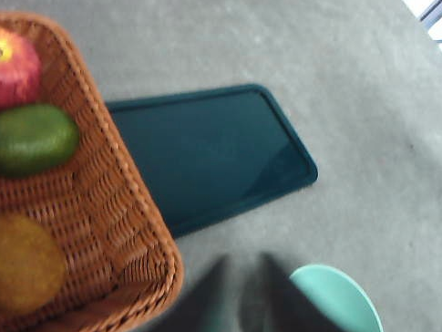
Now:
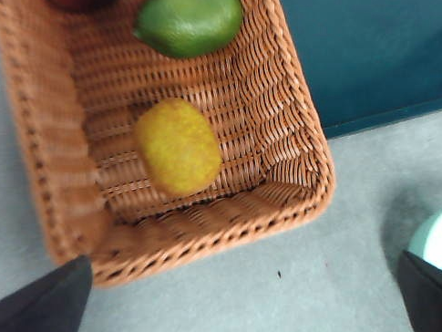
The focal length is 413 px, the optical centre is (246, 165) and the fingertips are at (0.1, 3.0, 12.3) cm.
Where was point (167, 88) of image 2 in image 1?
[3, 209]
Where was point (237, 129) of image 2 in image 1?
[83, 239]
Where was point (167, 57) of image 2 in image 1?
[2, 179]
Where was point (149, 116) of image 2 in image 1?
out of view
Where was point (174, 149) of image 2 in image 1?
[10, 262]
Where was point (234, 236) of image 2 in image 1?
out of view
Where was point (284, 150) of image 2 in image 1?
[133, 251]
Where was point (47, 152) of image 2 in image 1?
out of view
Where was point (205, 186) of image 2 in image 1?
[49, 298]
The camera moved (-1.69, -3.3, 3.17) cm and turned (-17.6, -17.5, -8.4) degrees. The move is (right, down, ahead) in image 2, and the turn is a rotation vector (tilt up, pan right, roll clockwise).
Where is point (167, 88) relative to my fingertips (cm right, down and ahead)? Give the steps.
In image 1: (3, 209)
Lens distortion: small
With the camera's turn undone = (3, 209) rotated by (17.6, 17.5, 8.4) degrees = (153, 58)
Disparity in y = 58 - 88 = -30 px
Pixels from centre = 58 - 165 = -107 px
Depth = (focal length * move down - pixels from centre * move ahead) / disparity = (413 * (-3.3) - (-107) * 3.17) / (-30) = (-1362.9 - (-339.19)) / (-30) = -1023.71 / (-30) = 34.1 cm
Right of the camera = (x - centre x) * depth / focal length = (167 - 246) * 34.1 / 413 = -6.5 cm
Down from the camera = (y - centre y) * depth / focal length = (88 - 165) * 34.1 / 413 = -6.4 cm
Offset = (right, down, depth) - fingertips = (-6.5, -6.4, 34.1) - (0.1, 3.0, 12.3) = (-6.6, -9.4, 21.8) cm
Between the fingers? no
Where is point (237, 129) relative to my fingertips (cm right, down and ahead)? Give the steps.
In image 1: (83, 239)
Lens distortion: small
With the camera's turn undone = (83, 239) rotated by (17.6, 17.5, 8.4) degrees = (218, 96)
Disparity in y = 96 - 129 = -33 px
Pixels from centre = 96 - 165 = -69 px
Depth = (focal length * move down - pixels from centre * move ahead) / disparity = (413 * (-3.3) - (-69) * 3.17) / (-33) = (-1362.9 - (-218.73)) / (-33) = -1144.17 / (-33) = 34.7 cm
Right of the camera = (x - centre x) * depth / focal length = (237 - 246) * 34.7 / 413 = -0.8 cm
Down from the camera = (y - centre y) * depth / focal length = (129 - 165) * 34.7 / 413 = -3.0 cm
Offset = (right, down, depth) - fingertips = (-0.8, -3.0, 34.7) - (0.1, 3.0, 12.3) = (-0.9, -6.0, 22.4) cm
Between the fingers? no
